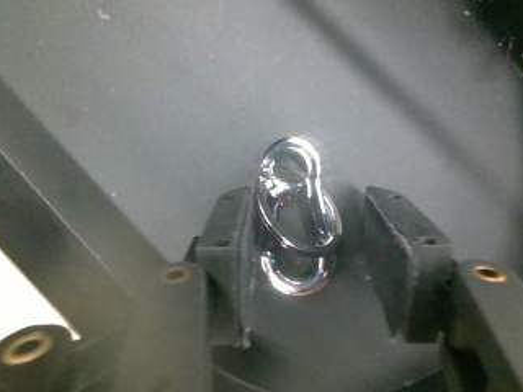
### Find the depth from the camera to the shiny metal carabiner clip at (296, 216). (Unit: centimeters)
10.6 cm

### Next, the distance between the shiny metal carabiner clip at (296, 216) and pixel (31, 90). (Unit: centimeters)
9.6 cm

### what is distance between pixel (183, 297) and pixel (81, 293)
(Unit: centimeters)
5.7 cm

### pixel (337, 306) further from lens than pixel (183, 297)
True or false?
true

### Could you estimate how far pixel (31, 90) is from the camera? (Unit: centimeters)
11.9 cm

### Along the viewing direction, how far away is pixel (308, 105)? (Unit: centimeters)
11.5 cm

